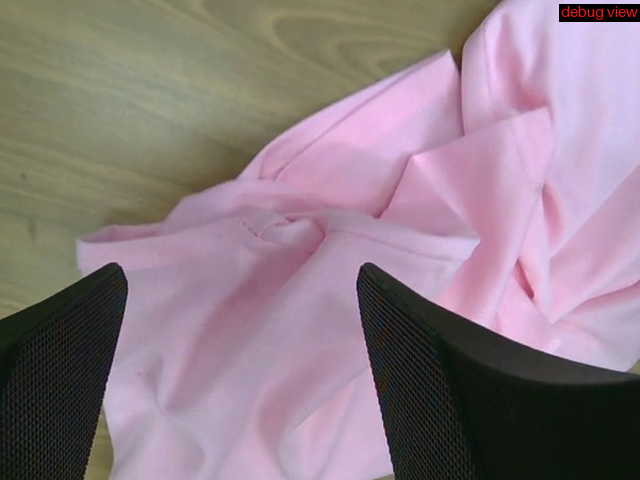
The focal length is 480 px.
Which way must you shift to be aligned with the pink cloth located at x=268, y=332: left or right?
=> Right.
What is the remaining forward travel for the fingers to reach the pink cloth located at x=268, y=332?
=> 1.5 centimeters.
